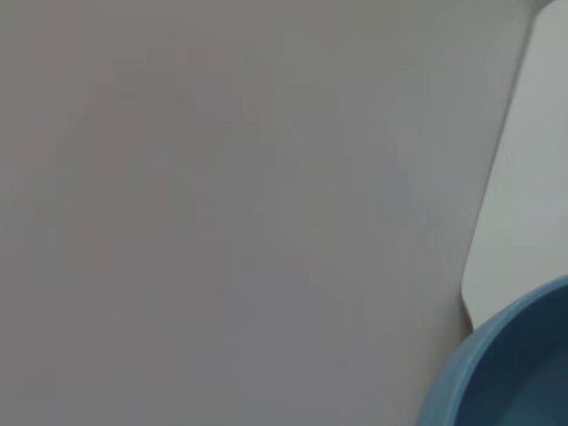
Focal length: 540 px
From the surface at <526, 125> to the surface at <275, 324> it is 13.6 in.
From the surface at <219, 366> to the surface at <476, 286> it is 9.8 in.
From the surface at <286, 256> to the surface at <557, 227> it is 9.2 in.
